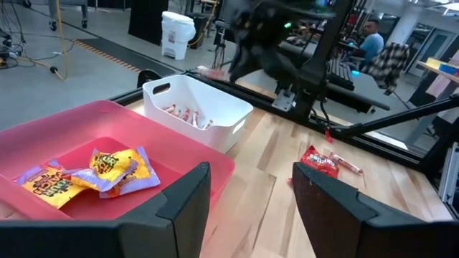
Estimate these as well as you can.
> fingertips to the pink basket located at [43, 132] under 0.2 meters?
no
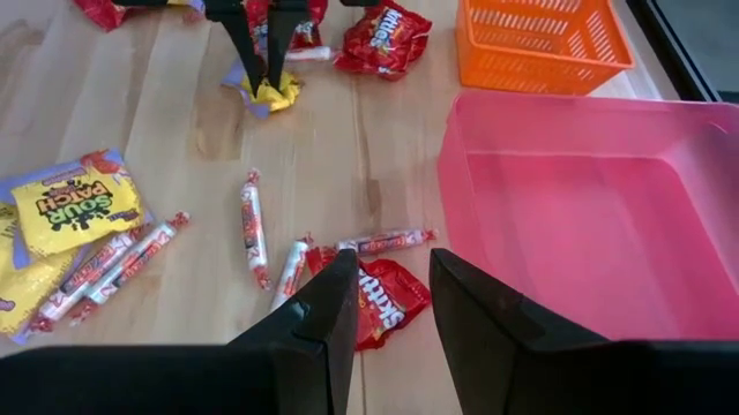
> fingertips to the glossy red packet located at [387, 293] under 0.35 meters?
yes
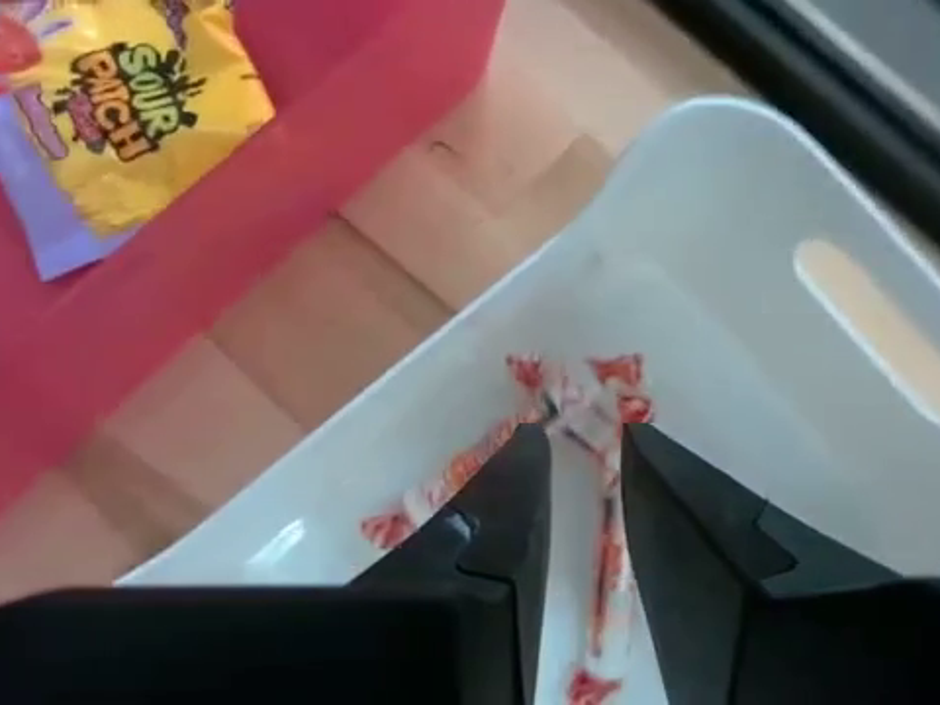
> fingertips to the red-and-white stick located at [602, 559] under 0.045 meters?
no
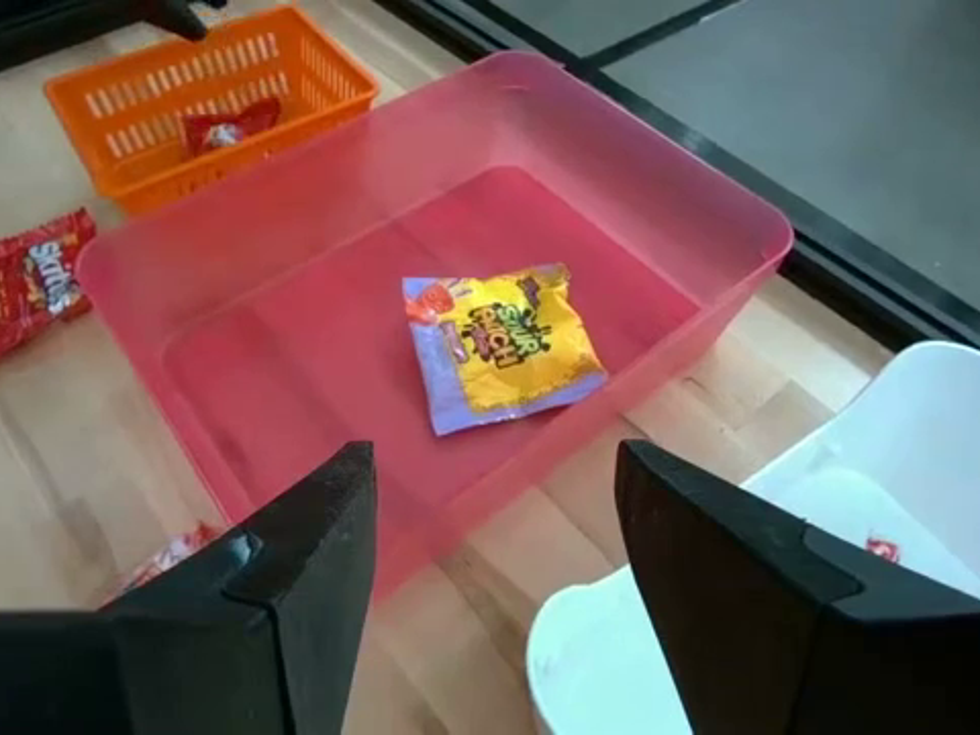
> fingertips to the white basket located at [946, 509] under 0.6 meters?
yes
